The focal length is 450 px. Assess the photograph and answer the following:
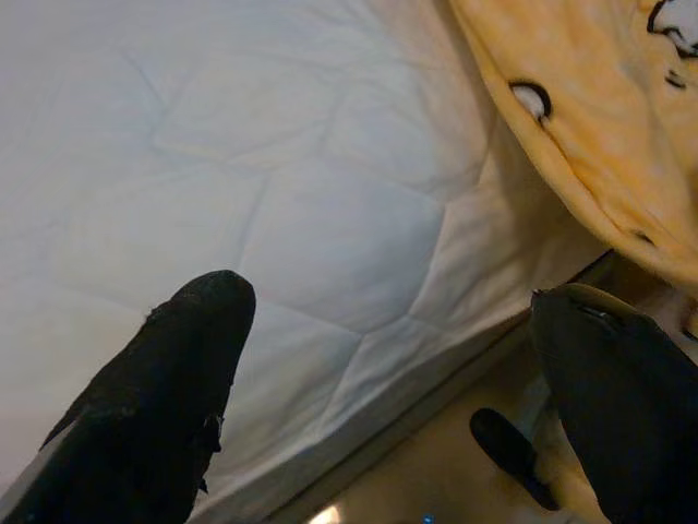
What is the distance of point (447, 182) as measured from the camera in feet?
0.955

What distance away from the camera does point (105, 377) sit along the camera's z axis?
0.063 meters

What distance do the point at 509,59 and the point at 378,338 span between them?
0.635ft

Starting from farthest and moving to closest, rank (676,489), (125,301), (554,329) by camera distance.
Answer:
(125,301)
(554,329)
(676,489)

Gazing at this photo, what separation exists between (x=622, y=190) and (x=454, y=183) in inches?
3.76

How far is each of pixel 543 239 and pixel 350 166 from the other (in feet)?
0.478

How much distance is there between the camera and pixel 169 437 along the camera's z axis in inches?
2.57

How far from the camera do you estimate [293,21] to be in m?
0.358

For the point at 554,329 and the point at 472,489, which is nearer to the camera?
the point at 554,329

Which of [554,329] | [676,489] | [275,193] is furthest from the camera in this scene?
[275,193]

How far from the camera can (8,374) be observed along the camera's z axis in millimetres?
227

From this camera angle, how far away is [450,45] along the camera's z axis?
13.14 inches

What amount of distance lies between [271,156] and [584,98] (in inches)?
7.58

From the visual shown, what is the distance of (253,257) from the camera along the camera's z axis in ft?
0.854

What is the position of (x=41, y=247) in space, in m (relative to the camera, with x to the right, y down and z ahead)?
(-0.185, -0.008, 0.261)

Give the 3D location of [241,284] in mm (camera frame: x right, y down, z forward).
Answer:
(-24, 5, 97)

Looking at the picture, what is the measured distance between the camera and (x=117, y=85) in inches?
12.98

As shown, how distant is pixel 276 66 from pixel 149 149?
0.367ft

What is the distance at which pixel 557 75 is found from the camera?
0.266m

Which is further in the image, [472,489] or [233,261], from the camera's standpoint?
[472,489]

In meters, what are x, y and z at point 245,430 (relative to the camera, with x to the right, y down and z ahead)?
(-0.063, 0.098, 0.258)

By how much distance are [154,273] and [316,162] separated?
4.70 inches

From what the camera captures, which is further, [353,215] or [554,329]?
[353,215]
